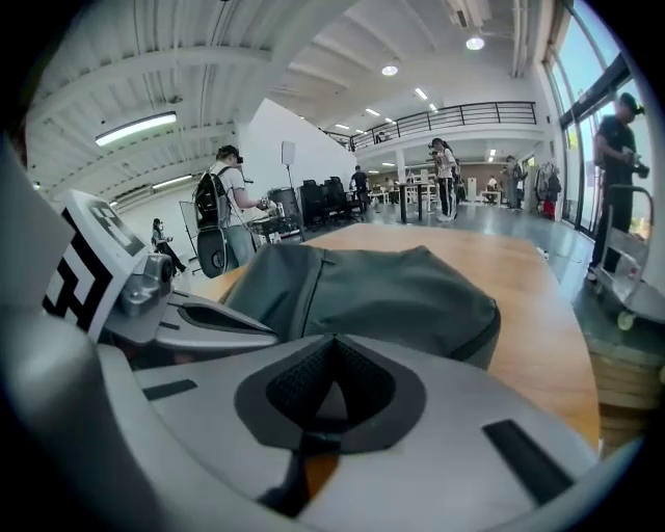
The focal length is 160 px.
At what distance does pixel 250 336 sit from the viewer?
11.3cm

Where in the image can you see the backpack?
(383, 292)

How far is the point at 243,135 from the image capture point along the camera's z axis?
7.513ft

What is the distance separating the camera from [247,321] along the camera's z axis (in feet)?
0.42

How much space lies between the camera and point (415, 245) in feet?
1.91

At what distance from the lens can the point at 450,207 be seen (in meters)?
2.75

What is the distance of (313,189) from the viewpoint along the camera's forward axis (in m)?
3.44

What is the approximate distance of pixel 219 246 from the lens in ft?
4.38
